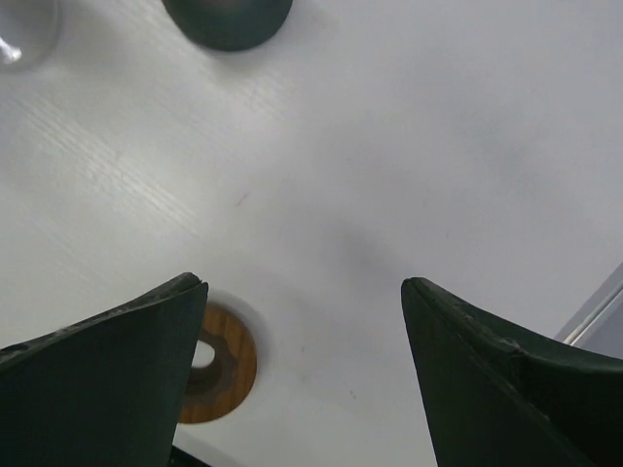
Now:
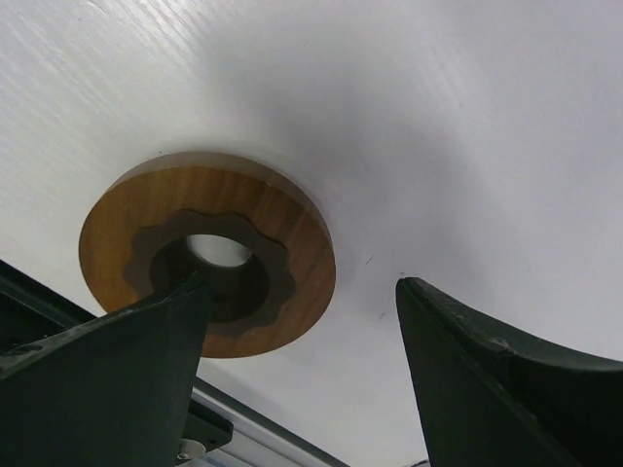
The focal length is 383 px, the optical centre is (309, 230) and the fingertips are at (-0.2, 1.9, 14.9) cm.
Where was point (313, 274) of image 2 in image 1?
[242, 351]
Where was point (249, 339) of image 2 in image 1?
[218, 403]
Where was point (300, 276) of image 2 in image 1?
[236, 354]
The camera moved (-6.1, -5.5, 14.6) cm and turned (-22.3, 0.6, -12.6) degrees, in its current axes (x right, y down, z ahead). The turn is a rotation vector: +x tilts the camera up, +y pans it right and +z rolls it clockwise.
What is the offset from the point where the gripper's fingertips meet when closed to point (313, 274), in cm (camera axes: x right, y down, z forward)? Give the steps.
In image 1: (242, 351)
Lens distortion: small
With the camera's turn undone = (242, 351) rotated by (22.3, -0.6, 12.6) degrees = (233, 182)
Parallax in y = 182 - 274 = -92 px
Pixels from centre = 182 - 230 = -48 px
Depth = (focal length * move down - pixels from centre * move ahead) / parallax = (383 * (-5.5) - (-48) * 14.6) / (-92) = (-2106.5 - (-700.8)) / (-92) = -1405.7 / (-92) = 15.3 cm
Right of the camera = (x - centre x) * depth / focal length = (313 - 309) * 15.3 / 383 = 0.2 cm
Down from the camera = (y - centre y) * depth / focal length = (274 - 230) * 15.3 / 383 = 1.8 cm
Offset = (right, down, depth) - fingertips = (0.2, 1.8, 15.3) - (-0.2, 1.9, 14.9) = (0.4, -0.1, 0.4) cm
Would the fingertips close on that exact spot? yes
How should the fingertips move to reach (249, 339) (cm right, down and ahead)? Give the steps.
In image 1: (218, 403)
Lens distortion: small
With the camera's turn undone = (218, 403) rotated by (22.3, -0.6, 12.6) degrees = (204, 223)
Parallax in y = 223 - 339 = -116 px
Pixels from centre = 223 - 230 = -7 px
Depth = (focal length * move down - pixels from centre * move ahead) / parallax = (383 * (-5.5) - (-7) * 14.6) / (-116) = (-2106.5 - (-102.2)) / (-116) = -2004.3 / (-116) = 17.3 cm
Right of the camera = (x - centre x) * depth / focal length = (249 - 309) * 17.3 / 383 = -2.7 cm
Down from the camera = (y - centre y) * depth / focal length = (339 - 230) * 17.3 / 383 = 4.9 cm
Offset = (right, down, depth) - fingertips = (-2.7, 4.9, 17.3) - (-0.2, 1.9, 14.9) = (-2.5, 3.0, 2.4) cm
Would the fingertips close on that exact spot? no
